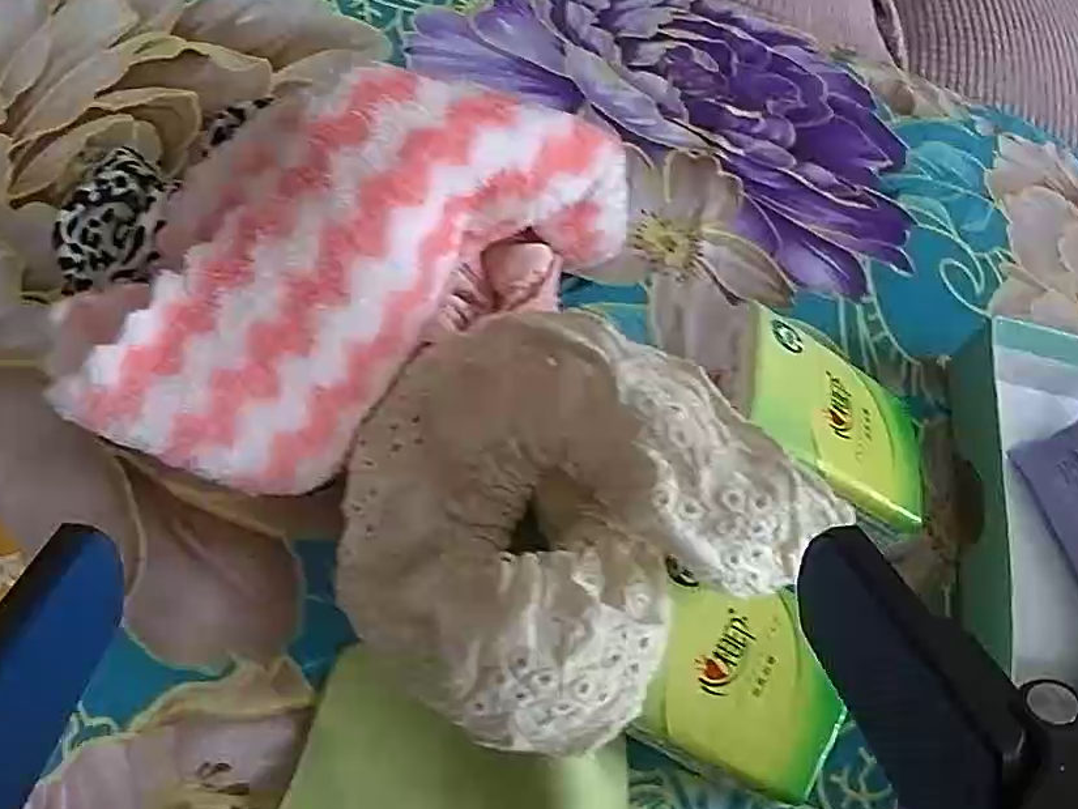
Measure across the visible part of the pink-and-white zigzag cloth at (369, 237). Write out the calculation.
Real size ≈ 11.4 cm
Opposite edges: (113, 440), (535, 106)
Size in pixels = √((535 - 113)² + (440 - 106)²) = 538 px
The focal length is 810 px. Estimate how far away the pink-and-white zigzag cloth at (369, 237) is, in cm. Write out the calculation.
Depth = focal length · real size / size in pixels = 810 · 11.4 / 538 = 17.2 cm
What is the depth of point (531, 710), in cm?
13.1
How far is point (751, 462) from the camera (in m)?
0.14
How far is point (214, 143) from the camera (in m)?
0.22
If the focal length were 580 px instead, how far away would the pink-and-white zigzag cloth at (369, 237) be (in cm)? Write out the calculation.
Depth = focal length · real size / size in pixels = 580 · 11.4 / 538 = 12.3 cm
